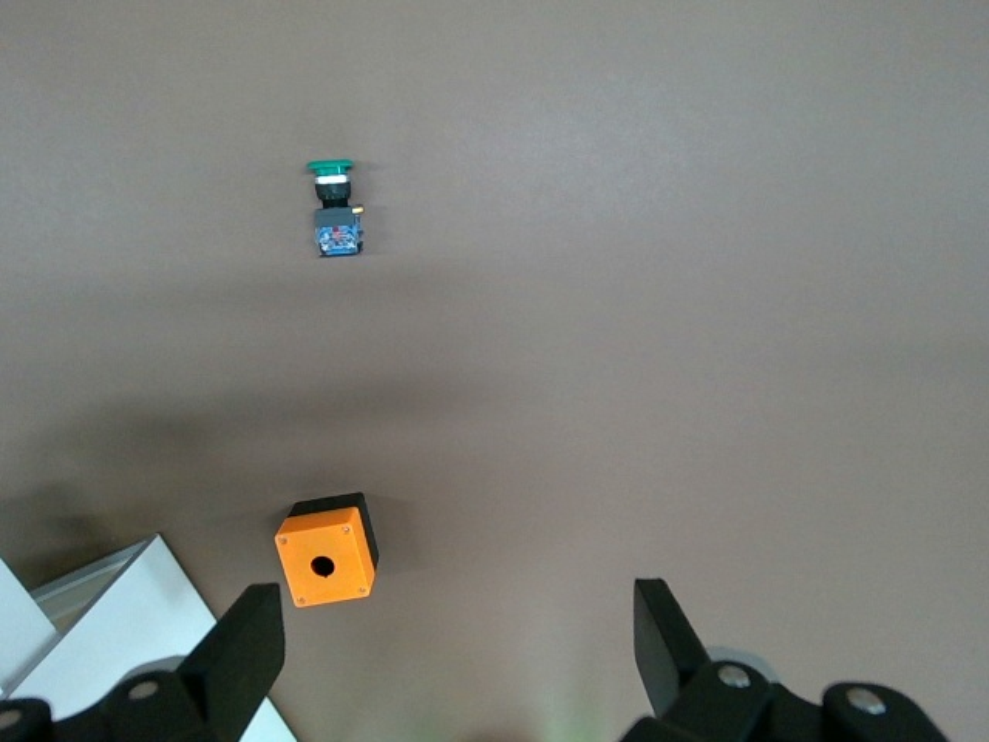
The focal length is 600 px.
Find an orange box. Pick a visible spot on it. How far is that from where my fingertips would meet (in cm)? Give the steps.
Where the fingertips would meet: pixel (458, 591), depth: about 16.4 cm
Orange box: pixel (325, 541), depth: about 54.1 cm
Forward = object depth - fingertip depth = 54.1 - 16.4 = 37.7 cm
Right of the fingertips: about -14.6 cm
Down from the fingertips: about 9.3 cm
Total distance = sqrt(forward^2 + right^2 + down^2) = sqrt(37.7^2 + (-14.6)^2 + 9.3^2) = 41.5 cm
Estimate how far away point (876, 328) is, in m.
0.572
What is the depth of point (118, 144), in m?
0.504
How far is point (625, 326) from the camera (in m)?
0.564
